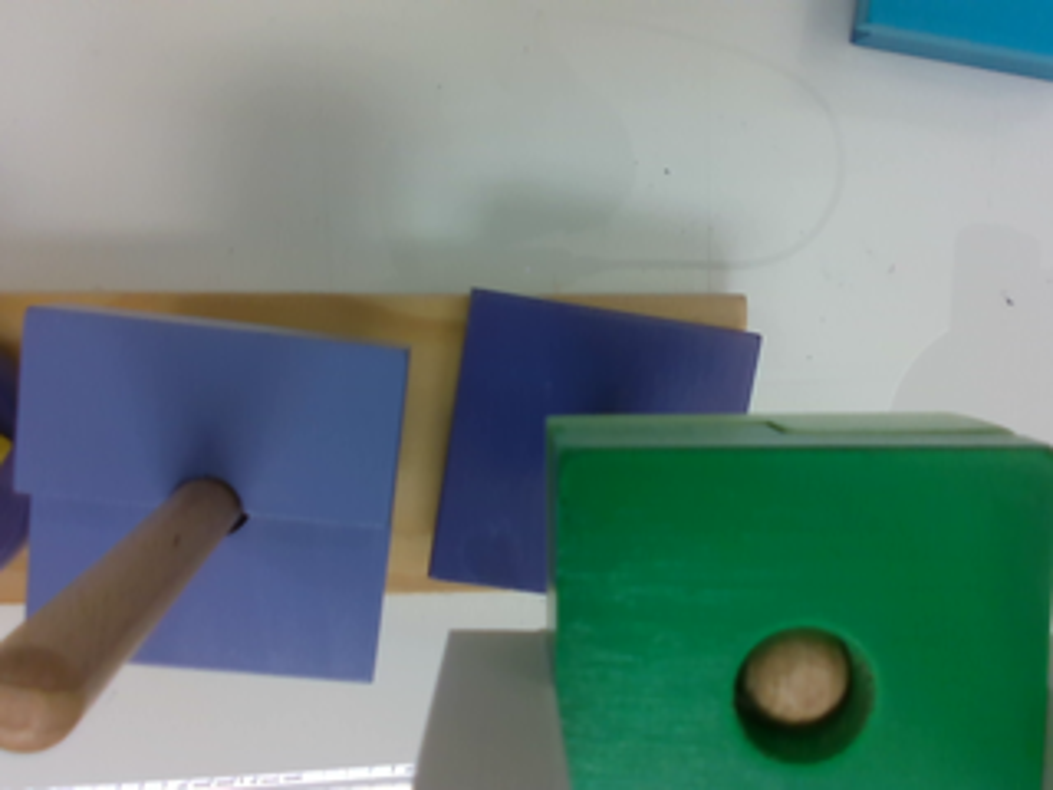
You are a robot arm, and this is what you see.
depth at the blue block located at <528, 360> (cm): 26.7
